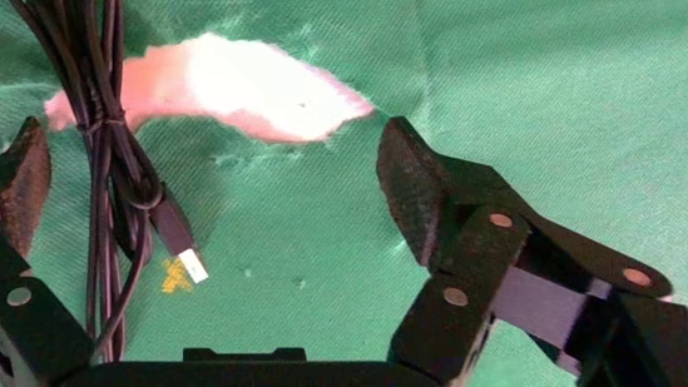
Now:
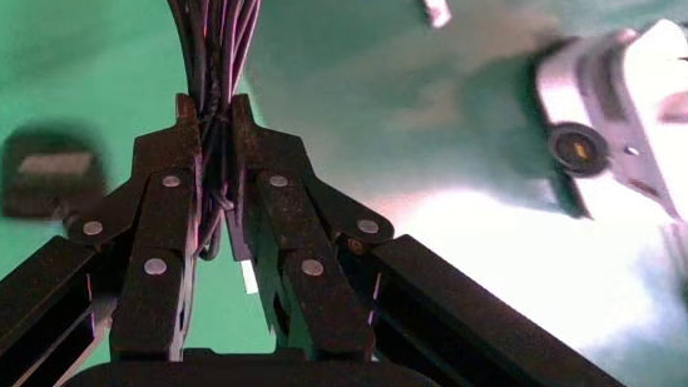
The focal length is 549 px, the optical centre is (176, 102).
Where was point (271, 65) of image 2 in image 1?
out of view
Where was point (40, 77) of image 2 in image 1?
[667, 33]
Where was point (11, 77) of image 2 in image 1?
[625, 23]
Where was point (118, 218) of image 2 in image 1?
on the gripper
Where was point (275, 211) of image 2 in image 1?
on the gripper
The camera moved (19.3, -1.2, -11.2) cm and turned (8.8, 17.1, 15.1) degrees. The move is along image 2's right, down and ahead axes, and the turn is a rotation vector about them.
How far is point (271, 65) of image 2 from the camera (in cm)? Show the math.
Match in image 1: out of view, so can't triangulate
Depth by eye ≈ 49.1 cm
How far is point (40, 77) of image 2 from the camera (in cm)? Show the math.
Match in image 1: (667, 33)
Lens distortion: small
With the camera's turn undone = (667, 33) rotated by (-8.8, -17.1, -15.1) degrees = (407, 39)
Disparity in x = 407 - 40 = 367 px
Pixels from centre = 407 - 176 = 231 px
Depth = (focal length × move right - pixels from centre × move ahead) / disparity = (549 × 19.3 - 231 × (-11.2)) / 367 = (10595.7 - (-2587.2)) / 367 = 13182.9 / 367 = 35.9 cm
